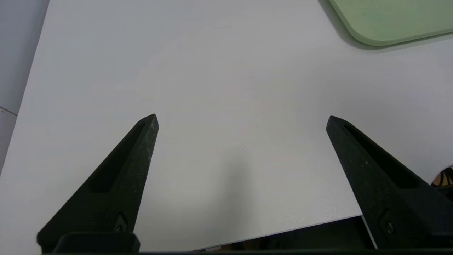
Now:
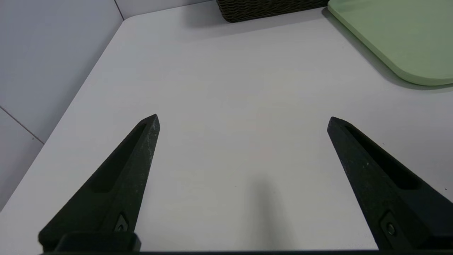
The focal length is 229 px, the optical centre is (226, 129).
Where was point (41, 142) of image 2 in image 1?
[13, 114]
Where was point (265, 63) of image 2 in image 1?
[232, 20]
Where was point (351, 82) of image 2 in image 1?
[312, 43]
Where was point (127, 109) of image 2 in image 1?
[97, 74]
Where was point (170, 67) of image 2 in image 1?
[134, 22]
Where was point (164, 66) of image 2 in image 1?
[128, 21]
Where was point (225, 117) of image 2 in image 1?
[196, 81]
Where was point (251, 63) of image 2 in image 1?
[218, 19]
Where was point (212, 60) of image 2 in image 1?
[178, 14]
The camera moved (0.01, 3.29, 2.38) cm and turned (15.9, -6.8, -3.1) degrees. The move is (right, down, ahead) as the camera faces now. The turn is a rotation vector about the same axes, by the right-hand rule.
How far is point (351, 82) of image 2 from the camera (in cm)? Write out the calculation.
Same point in image 1: (312, 43)
Lens distortion: small
With the camera's turn undone = (312, 43) rotated by (-15.9, 6.8, 3.1) degrees = (341, 113)
Shift in y = 113 - 82 = 31 px
Pixels from centre = 113 - 129 = -16 px
Depth = (focal length * move down - pixels from centre * move ahead) / shift = (229 * 3.29 - (-16) * 2.38) / 31 = (753.41 - (-38.08)) / 31 = 791.49 / 31 = 25.5 cm
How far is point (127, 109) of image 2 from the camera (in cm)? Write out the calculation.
Same point in image 1: (97, 74)
Lens distortion: small
With the camera's turn undone = (97, 74) rotated by (-15.9, 6.8, 3.1) degrees = (135, 134)
Shift in y = 134 - 109 = 25 px
Pixels from centre = 134 - 129 = 5 px
Depth = (focal length * move down - pixels from centre * move ahead) / shift = (229 * 3.29 - 5 * 2.38) / 25 = (753.41 - 11.9) / 25 = 741.51 / 25 = 29.7 cm
